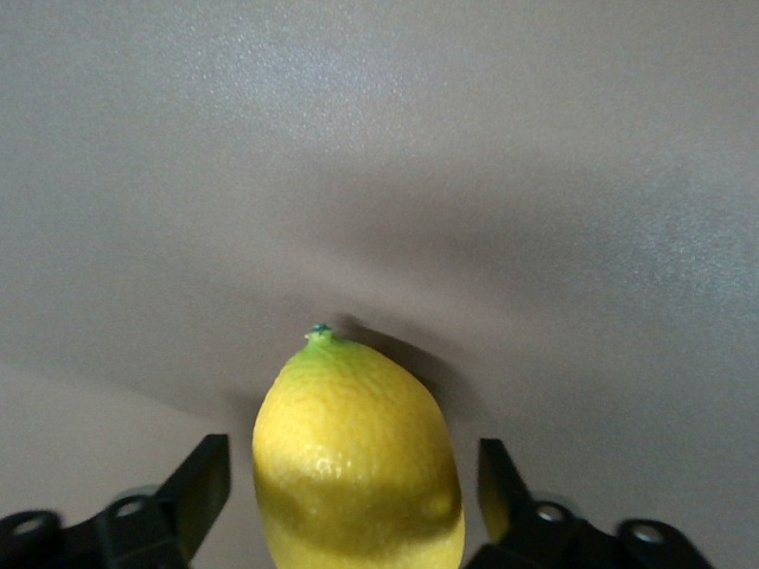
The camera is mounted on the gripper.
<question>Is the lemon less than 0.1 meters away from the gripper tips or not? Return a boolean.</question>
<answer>true</answer>
